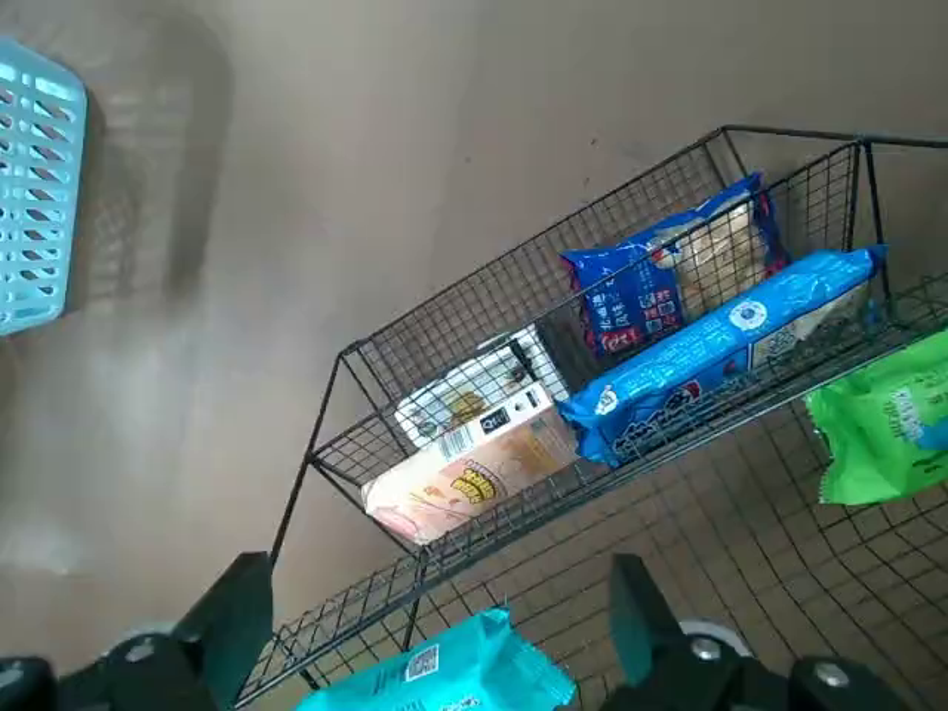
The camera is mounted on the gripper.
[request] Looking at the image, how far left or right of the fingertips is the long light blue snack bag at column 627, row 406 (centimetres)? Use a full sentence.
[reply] Centering the tool tip on the long light blue snack bag at column 627, row 406 calls for a sideways translation of 11.0 cm to the right.
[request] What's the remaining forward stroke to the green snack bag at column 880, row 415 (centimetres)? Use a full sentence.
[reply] The along-axis distance from the fingertips to the green snack bag at column 880, row 415 works out to 4.4 cm.
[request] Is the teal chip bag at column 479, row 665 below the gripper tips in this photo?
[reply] Yes.
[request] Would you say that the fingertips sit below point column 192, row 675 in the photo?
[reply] No.
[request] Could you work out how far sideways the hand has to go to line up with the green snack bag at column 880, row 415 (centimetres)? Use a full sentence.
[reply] For the fingers to line up with the green snack bag at column 880, row 415, the hand should shift 14.7 cm to the right.
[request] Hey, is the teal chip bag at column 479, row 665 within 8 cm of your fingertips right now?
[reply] no
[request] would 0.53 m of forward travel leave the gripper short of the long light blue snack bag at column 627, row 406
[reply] no
